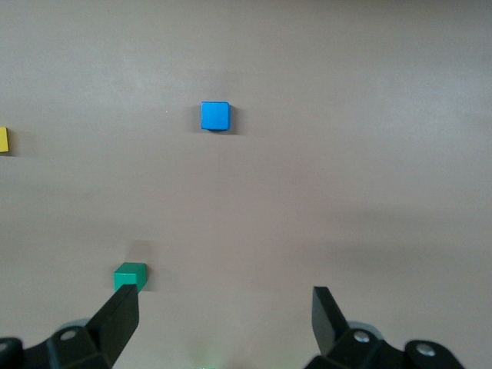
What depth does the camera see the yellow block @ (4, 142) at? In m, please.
Approximately 0.602m.
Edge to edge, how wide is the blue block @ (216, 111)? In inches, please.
Approximately 2.0in.
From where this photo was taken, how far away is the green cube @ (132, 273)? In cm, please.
The camera is 61.0cm from the green cube @ (132, 273).
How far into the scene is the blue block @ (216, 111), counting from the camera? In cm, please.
Approximately 53.3cm.
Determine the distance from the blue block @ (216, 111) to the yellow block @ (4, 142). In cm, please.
Close to 44.9cm.
